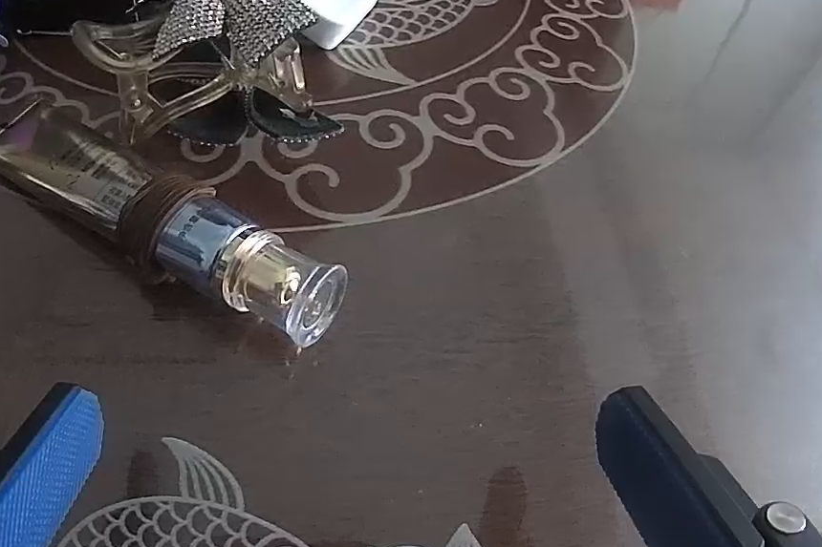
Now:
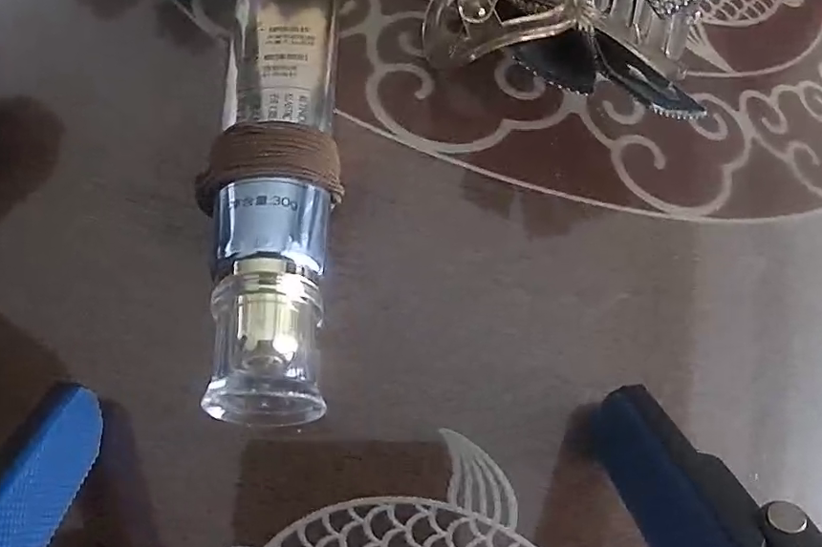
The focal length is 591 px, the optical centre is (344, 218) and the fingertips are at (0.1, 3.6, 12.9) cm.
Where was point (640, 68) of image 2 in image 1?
[286, 108]
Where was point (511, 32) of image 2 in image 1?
[173, 110]
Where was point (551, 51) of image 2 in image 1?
[207, 117]
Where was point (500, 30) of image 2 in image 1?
[164, 111]
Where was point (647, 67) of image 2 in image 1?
[286, 105]
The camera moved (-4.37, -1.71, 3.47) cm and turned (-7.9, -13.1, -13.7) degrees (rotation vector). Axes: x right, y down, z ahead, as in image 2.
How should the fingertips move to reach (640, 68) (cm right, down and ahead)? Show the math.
Same point in image 1: (286, 108)
Lens distortion: too large to triangulate
Depth ≈ 13.2 cm
Right of the camera ≈ 7.5 cm
Down from the camera ≈ -3.8 cm
From the fingertips = (right, down, depth) - fingertips = (7.5, -3.8, 13.2) - (0.1, 3.6, 12.9) = (7.4, -7.4, 0.3) cm
Between the fingers? no
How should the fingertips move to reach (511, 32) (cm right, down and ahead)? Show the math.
Same point in image 1: (173, 110)
Lens distortion: too large to triangulate
Depth ≈ 14.0 cm
Right of the camera ≈ 4.2 cm
Down from the camera ≈ -4.7 cm
From the fingertips = (right, down, depth) - fingertips = (4.2, -4.7, 14.0) - (0.1, 3.6, 12.9) = (4.1, -8.3, 1.1) cm
Between the fingers? no
